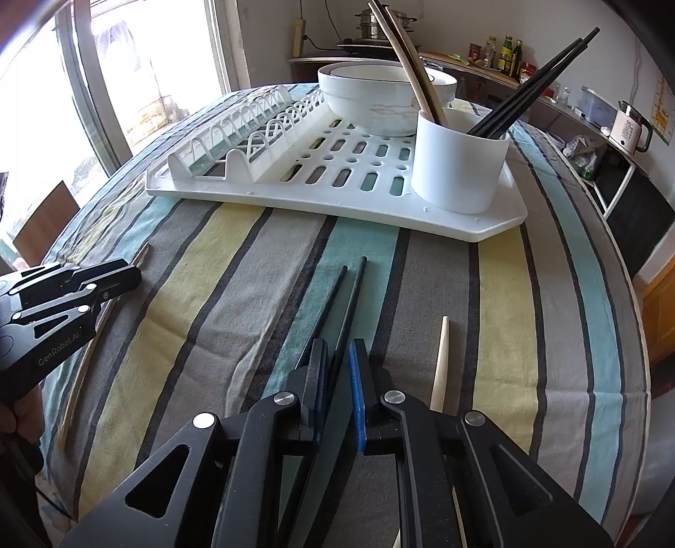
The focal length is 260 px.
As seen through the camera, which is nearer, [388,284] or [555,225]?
[388,284]

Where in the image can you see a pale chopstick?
[440, 367]

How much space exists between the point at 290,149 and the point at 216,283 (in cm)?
16.1

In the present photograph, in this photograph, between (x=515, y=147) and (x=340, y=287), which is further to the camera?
(x=515, y=147)

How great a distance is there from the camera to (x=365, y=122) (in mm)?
227

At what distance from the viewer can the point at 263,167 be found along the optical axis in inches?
8.17

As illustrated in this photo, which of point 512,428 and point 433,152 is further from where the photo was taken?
point 433,152

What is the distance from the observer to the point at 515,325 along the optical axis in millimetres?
129

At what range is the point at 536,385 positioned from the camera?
10.7 cm

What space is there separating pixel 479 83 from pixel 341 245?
1438 millimetres

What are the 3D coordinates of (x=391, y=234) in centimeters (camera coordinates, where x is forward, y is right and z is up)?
(17.0, 3.8, 3.3)

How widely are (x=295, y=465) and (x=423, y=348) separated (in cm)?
8.6

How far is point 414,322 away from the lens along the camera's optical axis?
0.14 metres

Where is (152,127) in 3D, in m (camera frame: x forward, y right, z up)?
(2.369, -2.459, 2.097)

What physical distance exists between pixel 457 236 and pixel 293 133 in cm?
20.1

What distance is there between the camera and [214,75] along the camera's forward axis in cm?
83.5

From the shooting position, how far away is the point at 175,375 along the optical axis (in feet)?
0.40

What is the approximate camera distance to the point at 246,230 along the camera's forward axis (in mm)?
180
